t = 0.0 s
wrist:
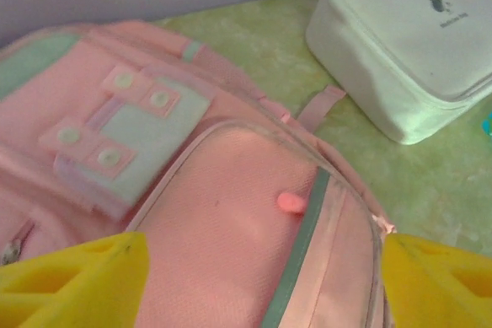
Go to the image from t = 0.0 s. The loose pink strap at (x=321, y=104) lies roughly 0.338 meters from the fingertips.
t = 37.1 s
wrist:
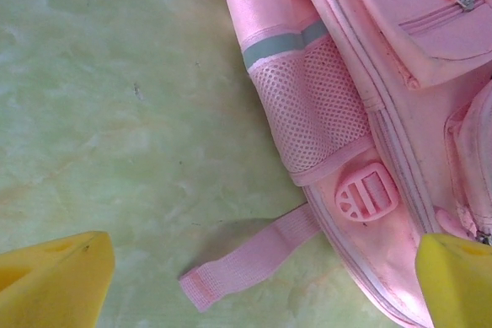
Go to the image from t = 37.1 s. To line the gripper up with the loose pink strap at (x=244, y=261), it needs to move 0.013 meters to the left.
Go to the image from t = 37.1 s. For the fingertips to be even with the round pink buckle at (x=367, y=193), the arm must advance 0.090 meters.
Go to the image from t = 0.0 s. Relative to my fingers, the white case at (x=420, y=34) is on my right.
